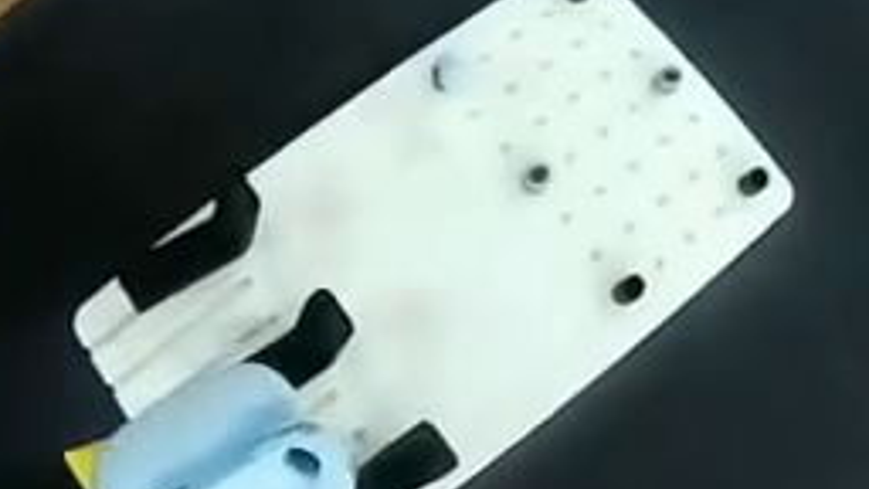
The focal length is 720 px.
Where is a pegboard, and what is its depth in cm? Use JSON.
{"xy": [531, 191], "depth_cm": 29.7}
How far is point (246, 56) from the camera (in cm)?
31.8
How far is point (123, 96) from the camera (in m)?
0.318
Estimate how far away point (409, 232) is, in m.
0.297
